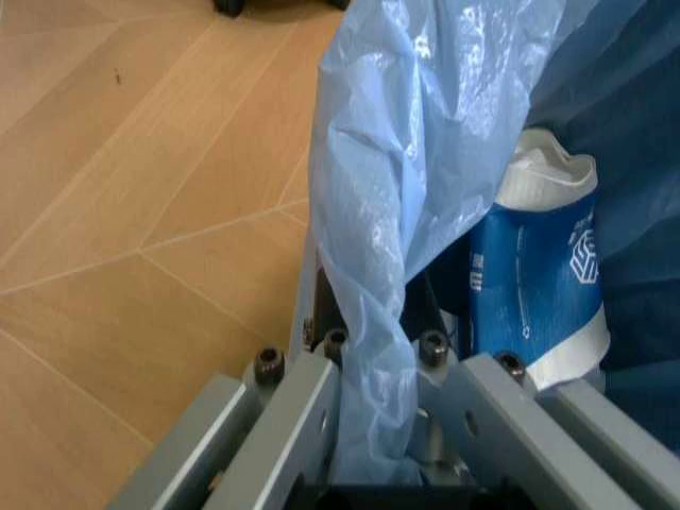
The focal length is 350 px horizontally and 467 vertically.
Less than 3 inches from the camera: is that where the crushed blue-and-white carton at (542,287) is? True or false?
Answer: false
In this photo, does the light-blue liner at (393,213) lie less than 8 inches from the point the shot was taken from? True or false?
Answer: true
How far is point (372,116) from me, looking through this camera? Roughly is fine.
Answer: Point (372,116) lies at roughly 4 inches from the camera.
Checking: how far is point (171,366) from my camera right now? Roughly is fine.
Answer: From the lens, point (171,366) is about 17 inches away.
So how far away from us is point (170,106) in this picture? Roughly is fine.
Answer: The image puts point (170,106) at a depth of 23 inches.
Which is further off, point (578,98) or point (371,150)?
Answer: Between point (578,98) and point (371,150), the more distant from the lens is point (578,98).
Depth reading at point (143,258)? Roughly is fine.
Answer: The camera depth at point (143,258) is 19 inches.
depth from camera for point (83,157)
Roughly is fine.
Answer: The distance between the lens and point (83,157) is 21 inches.
